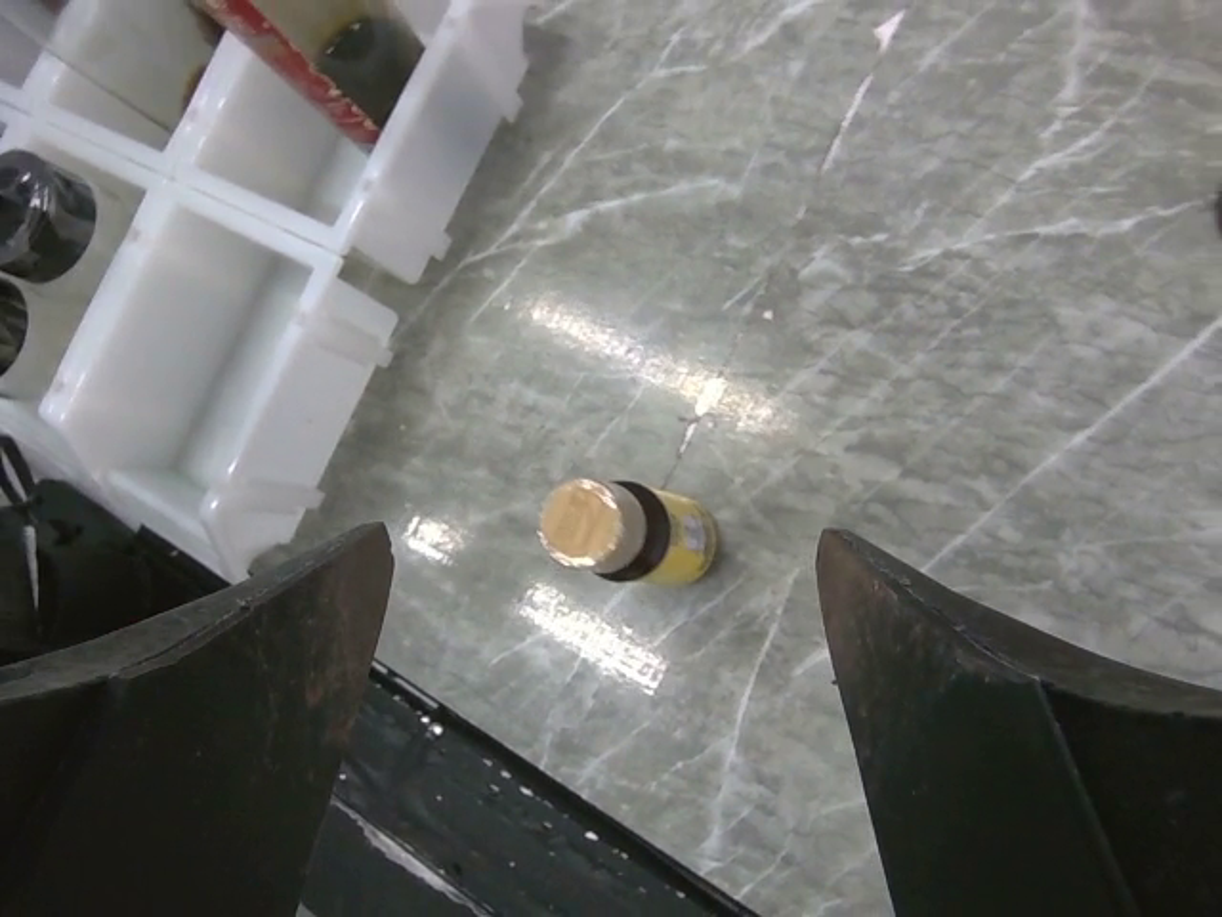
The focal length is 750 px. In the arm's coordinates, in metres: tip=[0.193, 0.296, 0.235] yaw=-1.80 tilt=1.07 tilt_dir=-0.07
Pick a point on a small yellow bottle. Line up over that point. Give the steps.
Small yellow bottle: pixel (617, 530)
Spot straight below the gripper: (750, 569)
Error right in the picture ~ -0.019 m
Error up in the picture ~ 0.009 m
Picture right, in the arm's axes = (cos(yaw), sin(yaw)) = (cos(-1.80), sin(-1.80)) = (-0.227, -0.974)
Picture up, in the arm's axes = (-sin(yaw), cos(yaw)) = (0.974, -0.227)
Move = error right * picture right + error up * picture up = -0.019 * (-0.227, -0.974) + 0.009 * (0.974, -0.227) = (0.013, 0.016) m
Target = tip + move = (0.193, 0.296) + (0.013, 0.016) = (0.206, 0.312) m
Distance to move = sqrt(0.013**2 + 0.016**2) = 0.021 m
Lined up already (within 0.02 m)? 0.021 >= 0.02, so no
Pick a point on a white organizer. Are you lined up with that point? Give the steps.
White organizer: pixel (205, 386)
Spot straight below the gripper: (750, 569)
Error right in the picture ~ -0.324 m
Error up in the picture ~ 0.109 m
Picture right, in the arm's axes = (cos(yaw), sin(yaw)) = (cos(-1.80), sin(-1.80)) = (-0.227, -0.974)
Picture up, in the arm's axes = (-sin(yaw), cos(yaw)) = (0.974, -0.227)
Move = error right * picture right + error up * picture up = -0.324 * (-0.227, -0.974) + 0.109 * (0.974, -0.227) = (0.180, 0.291) m
Target = tip + move = (0.193, 0.296) + (0.180, 0.291) = (0.373, 0.587) m
Distance to move = sqrt(0.180**2 + 0.291**2) = 0.342 m
Lined up (within 0.02 m)? 0.342 >= 0.02, so no
